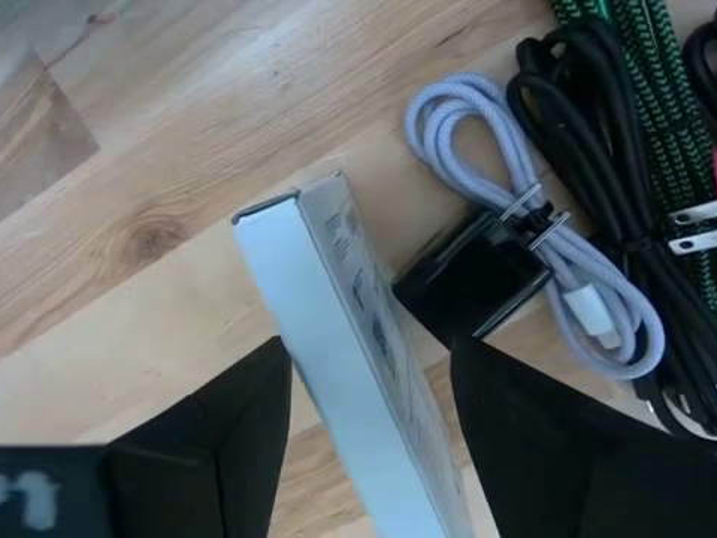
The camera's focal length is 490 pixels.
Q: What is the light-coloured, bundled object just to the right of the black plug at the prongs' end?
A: A coiled braided cable.
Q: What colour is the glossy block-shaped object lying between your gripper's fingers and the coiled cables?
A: It is black.
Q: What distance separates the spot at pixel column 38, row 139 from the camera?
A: Estimated at 16.8 centimeters.
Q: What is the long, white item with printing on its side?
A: A cardboard box.
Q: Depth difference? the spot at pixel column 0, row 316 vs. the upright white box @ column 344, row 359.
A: About 9.0 centimeters.
